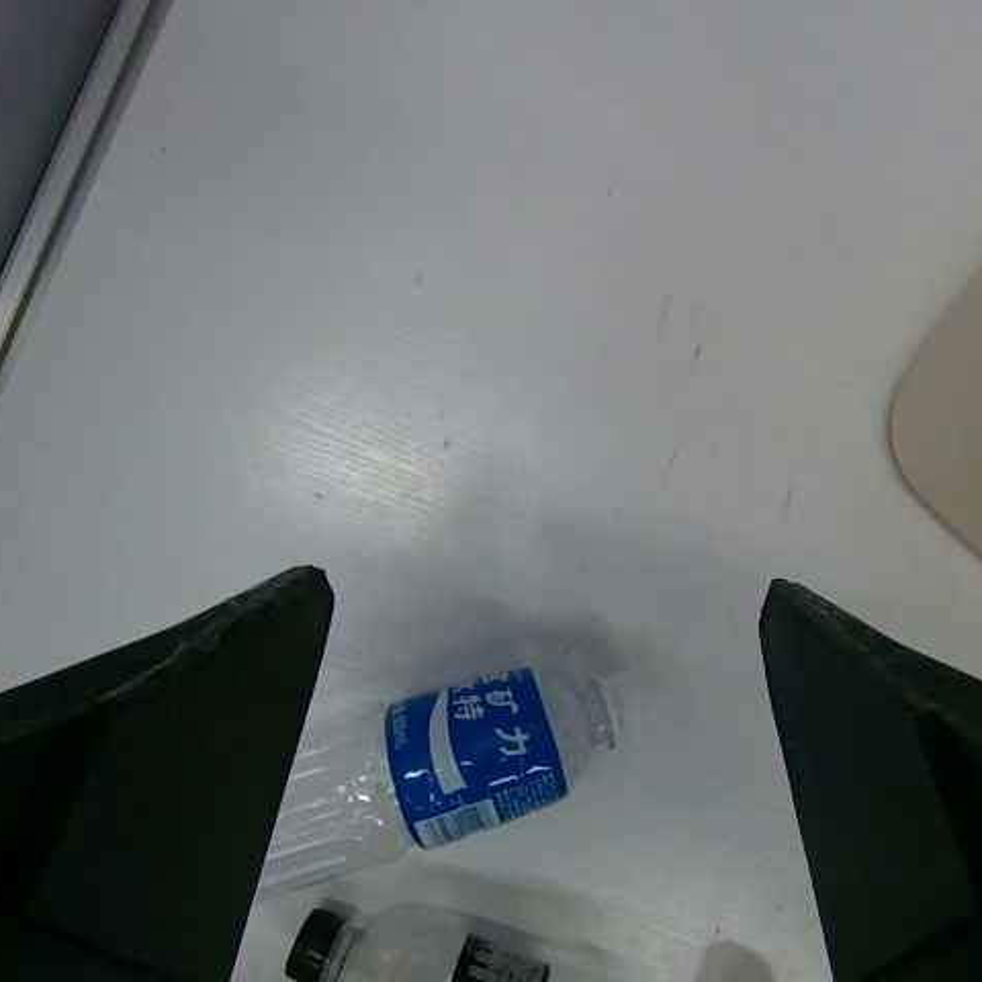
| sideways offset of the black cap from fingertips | 0.109 m left |
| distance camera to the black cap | 0.363 m |
